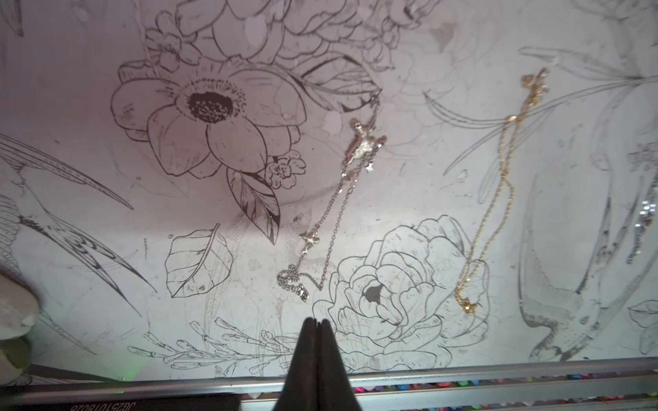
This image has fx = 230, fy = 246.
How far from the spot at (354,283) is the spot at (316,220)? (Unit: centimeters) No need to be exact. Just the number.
5

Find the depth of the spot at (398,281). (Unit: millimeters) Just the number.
167

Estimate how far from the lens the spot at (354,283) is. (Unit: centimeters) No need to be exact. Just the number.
16

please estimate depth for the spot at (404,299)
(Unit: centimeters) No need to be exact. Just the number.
17

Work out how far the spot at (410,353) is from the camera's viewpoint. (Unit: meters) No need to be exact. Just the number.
0.19

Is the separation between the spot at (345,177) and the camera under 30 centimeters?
Yep.

